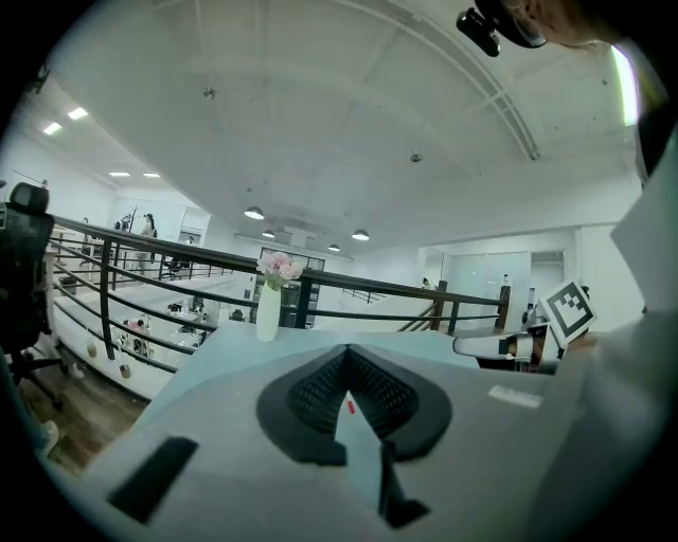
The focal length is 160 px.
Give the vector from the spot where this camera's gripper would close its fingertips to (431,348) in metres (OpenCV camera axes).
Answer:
(0.394, 0.324, 0.541)

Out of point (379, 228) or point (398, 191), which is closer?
point (398, 191)

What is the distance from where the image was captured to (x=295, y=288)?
8.303 meters

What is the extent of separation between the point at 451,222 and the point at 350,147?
2.735 m

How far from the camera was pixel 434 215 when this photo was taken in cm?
360.0

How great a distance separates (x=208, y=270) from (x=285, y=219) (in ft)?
11.789

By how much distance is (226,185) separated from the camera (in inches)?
145.22

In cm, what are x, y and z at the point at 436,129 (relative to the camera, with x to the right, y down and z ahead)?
(153.1, -231.4, 196.7)

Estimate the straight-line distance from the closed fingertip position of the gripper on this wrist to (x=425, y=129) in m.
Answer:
3.358

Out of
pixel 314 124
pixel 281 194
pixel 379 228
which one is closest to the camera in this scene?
pixel 314 124

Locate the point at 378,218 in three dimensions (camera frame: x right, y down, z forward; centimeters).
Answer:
(126.5, -186.4, 585.3)

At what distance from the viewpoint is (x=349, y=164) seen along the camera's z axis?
3.337 m

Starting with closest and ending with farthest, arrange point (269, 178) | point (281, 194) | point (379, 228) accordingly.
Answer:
point (269, 178) < point (281, 194) < point (379, 228)

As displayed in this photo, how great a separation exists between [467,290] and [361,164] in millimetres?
4739

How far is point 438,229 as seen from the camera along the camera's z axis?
351.4 cm

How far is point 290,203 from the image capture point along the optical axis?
541.6cm

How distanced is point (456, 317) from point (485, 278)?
3915 millimetres

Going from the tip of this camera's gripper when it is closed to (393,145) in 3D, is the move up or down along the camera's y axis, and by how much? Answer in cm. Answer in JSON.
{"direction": "up", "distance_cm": 240.9}

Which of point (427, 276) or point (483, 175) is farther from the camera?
point (427, 276)

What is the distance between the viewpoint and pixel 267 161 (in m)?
3.255

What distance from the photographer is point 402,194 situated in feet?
13.651

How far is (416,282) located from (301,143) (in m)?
4.572

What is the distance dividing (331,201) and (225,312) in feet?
22.815

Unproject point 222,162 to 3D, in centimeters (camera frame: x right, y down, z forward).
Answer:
(-298.1, -258.3, 294.9)

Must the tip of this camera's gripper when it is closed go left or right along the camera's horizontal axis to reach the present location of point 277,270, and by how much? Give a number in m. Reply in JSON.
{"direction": "left", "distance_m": 0.212}

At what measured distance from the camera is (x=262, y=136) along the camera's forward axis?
2.491 meters

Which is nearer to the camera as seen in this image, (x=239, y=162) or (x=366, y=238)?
(x=239, y=162)
